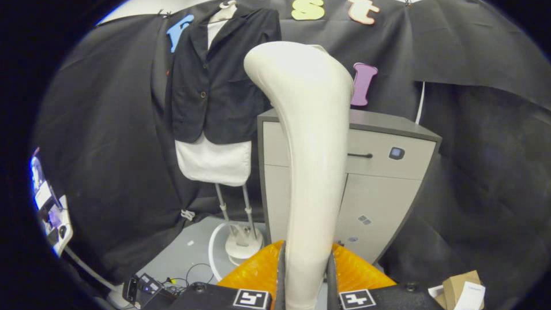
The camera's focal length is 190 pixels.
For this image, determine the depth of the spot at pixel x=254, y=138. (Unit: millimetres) 645mm
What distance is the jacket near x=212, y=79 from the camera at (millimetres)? 581mm
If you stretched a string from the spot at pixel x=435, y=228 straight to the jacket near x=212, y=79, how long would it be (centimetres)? 130.6cm
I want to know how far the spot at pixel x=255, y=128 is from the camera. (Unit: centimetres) 62.1cm
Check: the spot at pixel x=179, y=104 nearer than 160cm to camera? yes
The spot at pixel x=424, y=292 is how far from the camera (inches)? 1.6in
